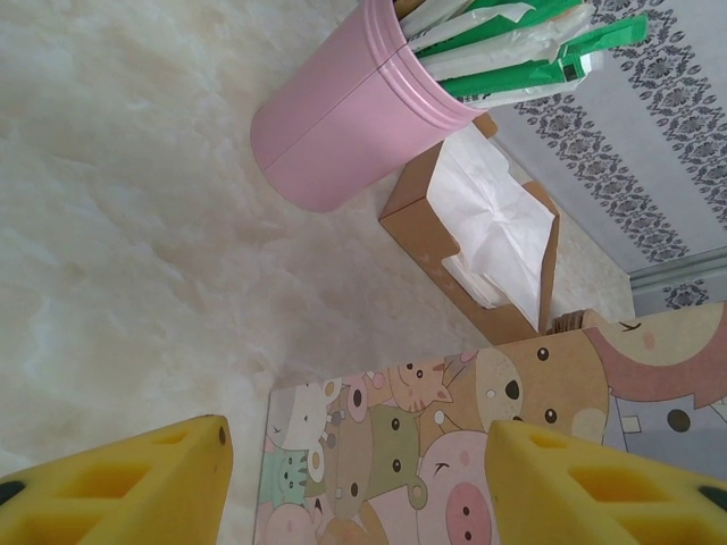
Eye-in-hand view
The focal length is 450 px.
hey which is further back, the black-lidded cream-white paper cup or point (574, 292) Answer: Black-lidded cream-white paper cup not visible.
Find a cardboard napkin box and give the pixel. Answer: (489, 227)
